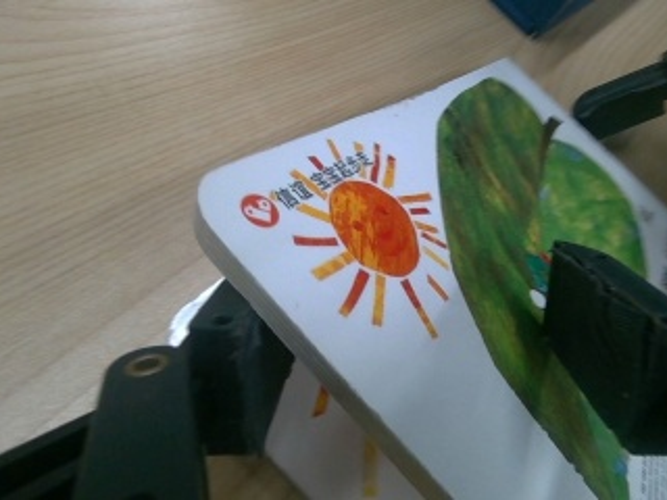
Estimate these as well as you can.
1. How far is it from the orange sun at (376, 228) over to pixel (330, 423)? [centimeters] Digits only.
5
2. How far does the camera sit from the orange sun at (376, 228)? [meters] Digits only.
0.09
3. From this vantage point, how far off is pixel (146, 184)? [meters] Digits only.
0.14
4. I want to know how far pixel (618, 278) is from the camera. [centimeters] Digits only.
8
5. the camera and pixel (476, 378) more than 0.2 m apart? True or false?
false
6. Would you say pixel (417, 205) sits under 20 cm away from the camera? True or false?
true
